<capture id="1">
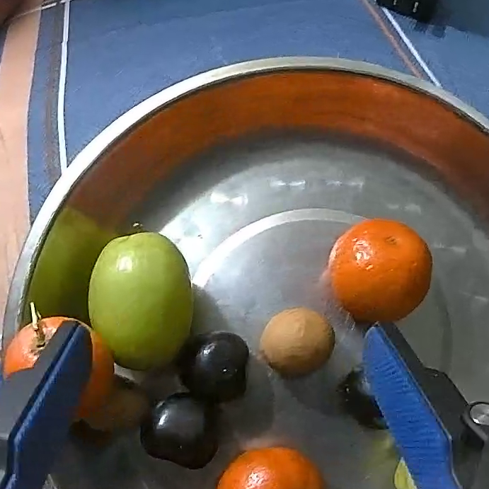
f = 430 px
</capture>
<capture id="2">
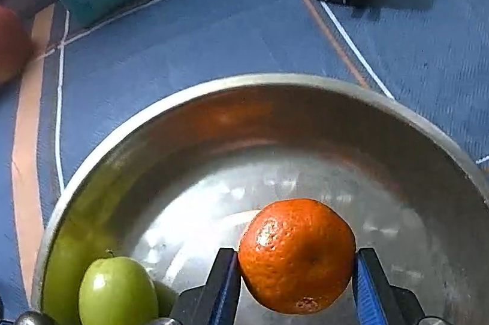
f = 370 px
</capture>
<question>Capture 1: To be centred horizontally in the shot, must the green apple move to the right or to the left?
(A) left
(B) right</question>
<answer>(B)</answer>
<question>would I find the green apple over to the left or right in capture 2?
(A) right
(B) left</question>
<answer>(B)</answer>
